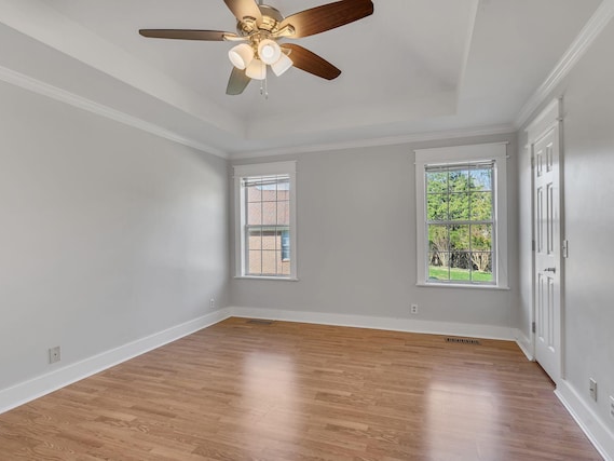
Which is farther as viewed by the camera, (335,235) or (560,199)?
(335,235)

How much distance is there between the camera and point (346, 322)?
4682 mm

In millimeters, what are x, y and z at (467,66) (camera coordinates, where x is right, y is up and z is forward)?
(1213, 1238, 2639)

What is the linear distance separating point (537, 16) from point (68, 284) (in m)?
3.93

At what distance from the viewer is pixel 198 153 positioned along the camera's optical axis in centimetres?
465

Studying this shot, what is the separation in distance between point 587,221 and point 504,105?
1.67 meters

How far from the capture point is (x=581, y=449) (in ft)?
6.63

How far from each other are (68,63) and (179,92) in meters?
1.06

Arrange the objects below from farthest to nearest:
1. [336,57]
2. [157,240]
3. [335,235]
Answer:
1. [335,235]
2. [157,240]
3. [336,57]

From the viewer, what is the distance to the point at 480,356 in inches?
138

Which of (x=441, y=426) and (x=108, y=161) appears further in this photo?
(x=108, y=161)

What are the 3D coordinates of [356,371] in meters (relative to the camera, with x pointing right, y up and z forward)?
(0.45, -1.28, 3.16)

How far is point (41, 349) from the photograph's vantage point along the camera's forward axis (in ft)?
9.11

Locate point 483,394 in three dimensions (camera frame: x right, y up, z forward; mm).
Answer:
(1362, -1263, 2693)

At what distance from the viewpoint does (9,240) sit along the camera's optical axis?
8.45 feet

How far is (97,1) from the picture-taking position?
7.49ft

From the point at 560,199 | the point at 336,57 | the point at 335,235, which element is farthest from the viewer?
the point at 335,235

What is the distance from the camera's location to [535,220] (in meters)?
3.32

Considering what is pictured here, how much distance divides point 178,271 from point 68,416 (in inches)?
78.8

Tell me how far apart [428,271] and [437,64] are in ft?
7.87

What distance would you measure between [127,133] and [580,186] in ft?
12.9

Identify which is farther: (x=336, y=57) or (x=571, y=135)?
(x=336, y=57)

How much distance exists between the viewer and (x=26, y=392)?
2.66m
